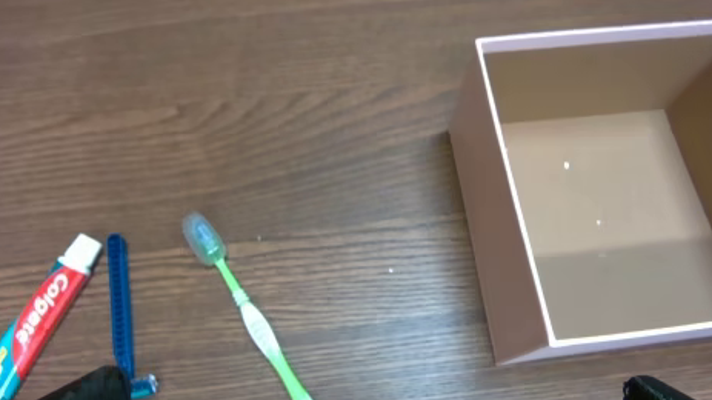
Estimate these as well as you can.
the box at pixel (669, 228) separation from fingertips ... 35.4 centimetres.
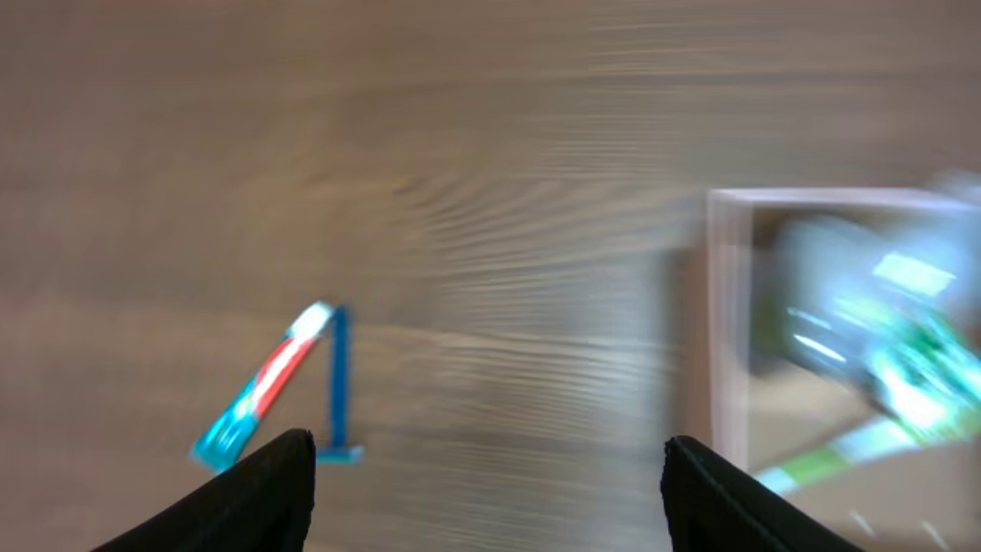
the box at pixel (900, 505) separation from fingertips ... 35.3 centimetres.
